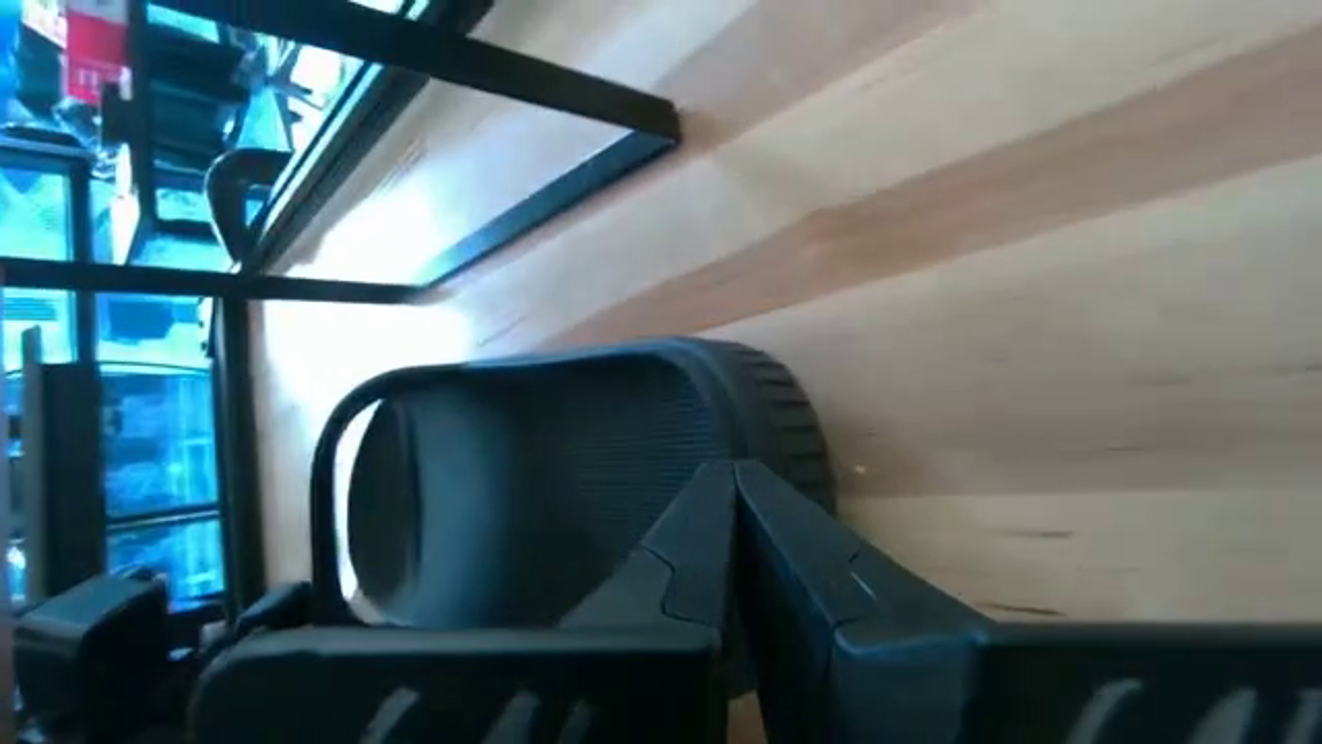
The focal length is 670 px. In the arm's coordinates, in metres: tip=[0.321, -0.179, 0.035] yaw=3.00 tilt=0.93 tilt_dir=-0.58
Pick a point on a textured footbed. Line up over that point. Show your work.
Textured footbed: pixel (525, 463)
Spot straight below the gripper: (886, 463)
Offset right in the image ≈ -0.114 m
Offset up in the image ≈ -0.011 m
Image right, in the arm's axes = (cos(yaw), sin(yaw)) = (cos(3.00), sin(3.00)) = (-0.990, 0.141)
Image up, in the arm's axes = (-sin(yaw), cos(yaw)) = (-0.141, -0.990)
Move = offset right × image right + offset up × image up = -0.114 × (-0.990, 0.141) + (-0.011) × (-0.141, -0.990) = (0.114, -0.005) m
New position = tip + move = (0.321, -0.179) + (0.114, -0.005) = (0.435, -0.184) m
Length of the move = √(0.114² + (-0.005)²) = 0.114 m
Lined up to begin with (within 0.02 m)? 0.114 ≥ 0.02, so no
